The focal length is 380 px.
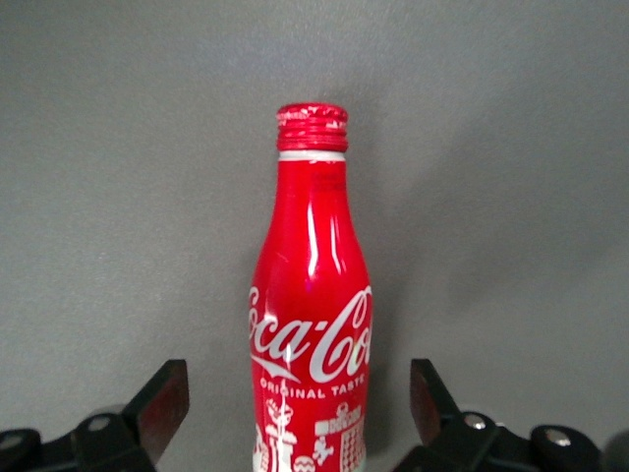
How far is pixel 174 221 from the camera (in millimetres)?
174

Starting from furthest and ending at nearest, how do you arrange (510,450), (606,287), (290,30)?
(606,287) > (290,30) > (510,450)

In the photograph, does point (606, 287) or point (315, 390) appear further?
point (606, 287)

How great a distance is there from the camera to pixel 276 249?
125mm

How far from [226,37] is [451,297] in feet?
0.515

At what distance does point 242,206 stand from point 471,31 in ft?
0.420

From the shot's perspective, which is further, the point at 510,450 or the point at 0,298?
the point at 0,298

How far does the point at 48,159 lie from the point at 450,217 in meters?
0.185

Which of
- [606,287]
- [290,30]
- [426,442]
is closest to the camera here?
[426,442]

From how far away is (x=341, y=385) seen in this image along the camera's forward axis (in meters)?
0.126

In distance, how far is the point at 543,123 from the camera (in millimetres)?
172

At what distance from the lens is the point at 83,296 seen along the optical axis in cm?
17.8

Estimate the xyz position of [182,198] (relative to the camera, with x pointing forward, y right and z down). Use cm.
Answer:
(17.3, -6.3, -1.8)

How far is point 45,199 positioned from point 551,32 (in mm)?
239

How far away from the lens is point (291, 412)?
0.126 meters

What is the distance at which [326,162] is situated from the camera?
0.409ft

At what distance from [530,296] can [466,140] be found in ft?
0.271

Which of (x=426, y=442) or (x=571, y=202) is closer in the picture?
(x=426, y=442)

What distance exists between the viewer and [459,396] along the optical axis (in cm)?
18.8

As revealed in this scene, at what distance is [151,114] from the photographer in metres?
0.167

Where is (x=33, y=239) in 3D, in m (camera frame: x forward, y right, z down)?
(0.173, -0.132, 0.001)

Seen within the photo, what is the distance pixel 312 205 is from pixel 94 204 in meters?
0.112

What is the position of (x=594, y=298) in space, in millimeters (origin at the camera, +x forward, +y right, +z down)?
(185, 136, 30)
